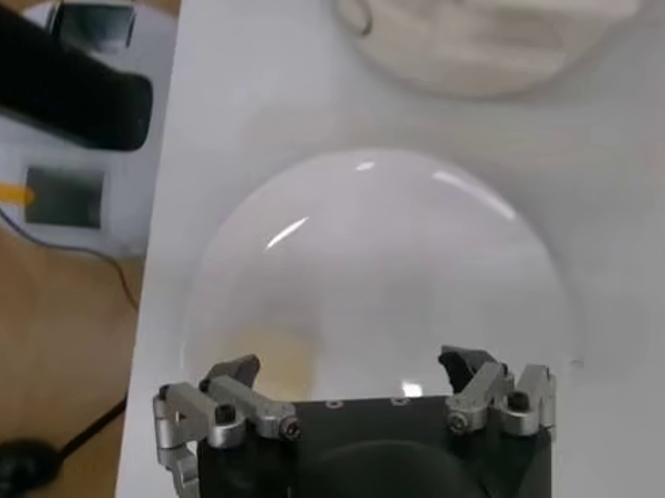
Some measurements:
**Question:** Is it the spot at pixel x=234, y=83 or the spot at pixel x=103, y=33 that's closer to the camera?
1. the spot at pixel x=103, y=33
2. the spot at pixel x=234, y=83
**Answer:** 2.

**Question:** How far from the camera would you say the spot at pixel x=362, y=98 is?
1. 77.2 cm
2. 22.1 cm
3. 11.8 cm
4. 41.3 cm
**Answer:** 4.

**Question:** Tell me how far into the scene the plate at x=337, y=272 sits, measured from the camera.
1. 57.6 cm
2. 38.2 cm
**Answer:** 2.

